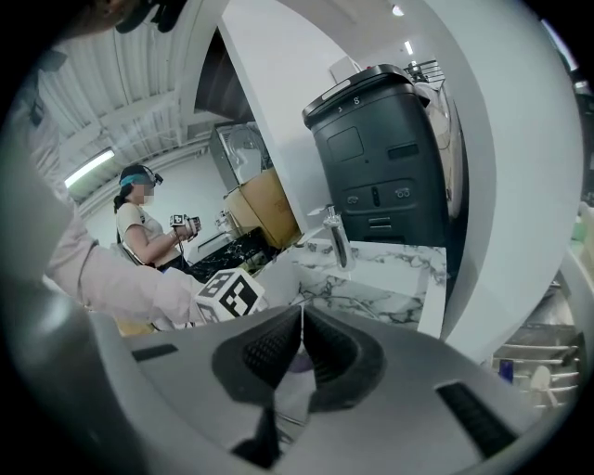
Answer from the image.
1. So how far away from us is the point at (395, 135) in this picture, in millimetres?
about 391 mm
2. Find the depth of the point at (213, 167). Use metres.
about 2.795 m
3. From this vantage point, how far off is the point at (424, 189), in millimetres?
about 424 mm
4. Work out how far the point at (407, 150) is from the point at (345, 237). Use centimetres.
about 43.3 cm
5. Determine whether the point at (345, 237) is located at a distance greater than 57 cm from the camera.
no
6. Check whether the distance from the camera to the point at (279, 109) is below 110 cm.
yes
